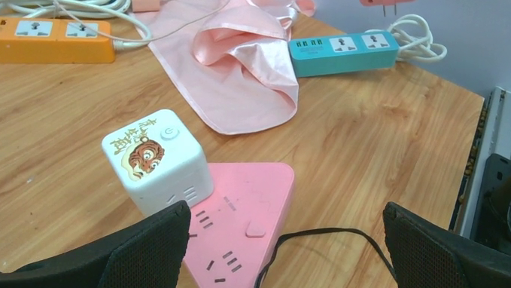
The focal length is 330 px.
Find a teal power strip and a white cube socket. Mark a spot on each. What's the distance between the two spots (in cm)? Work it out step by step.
Teal power strip: at (345, 53), depth ≈ 45.9 cm
White cube socket: at (153, 149), depth ≈ 22.1 cm
Offset across the image ≈ 23.0 cm
Depth offset = 45.9 - 22.1 = 23.8 cm
Distance = √(offset across the image² + depth offset²) = √(23.0² + 23.8²) = 33.1 cm
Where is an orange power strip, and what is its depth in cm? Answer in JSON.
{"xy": [2, 40], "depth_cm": 35.9}
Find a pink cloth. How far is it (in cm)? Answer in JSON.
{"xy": [223, 58], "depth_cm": 44.2}
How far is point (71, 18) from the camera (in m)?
0.451
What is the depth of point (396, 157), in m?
0.402
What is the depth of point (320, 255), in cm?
29.5
